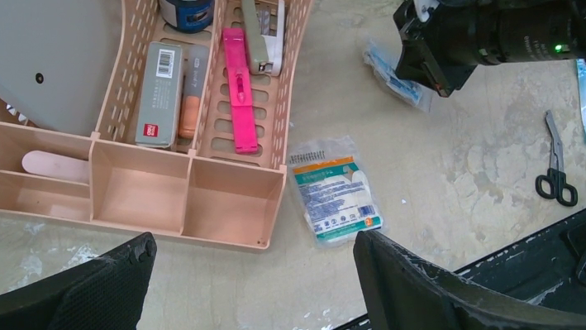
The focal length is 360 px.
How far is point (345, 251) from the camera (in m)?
0.40
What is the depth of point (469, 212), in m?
0.44
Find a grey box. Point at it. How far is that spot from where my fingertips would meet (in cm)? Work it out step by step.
Where the fingertips would meet: pixel (261, 239), depth ≈ 14.8 cm
Grey box: pixel (162, 86), depth ≈ 34.7 cm
Forward = object depth - fingertip depth = 34.7 - 14.8 = 19.9 cm
Right of the fingertips ≈ -10.8 cm
Down from the fingertips ≈ -11.5 cm
Straight-line distance = √(forward² + right² + down²) = √(19.9² + (-10.8)² + (-11.5)²) = 25.4 cm
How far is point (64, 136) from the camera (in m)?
0.29
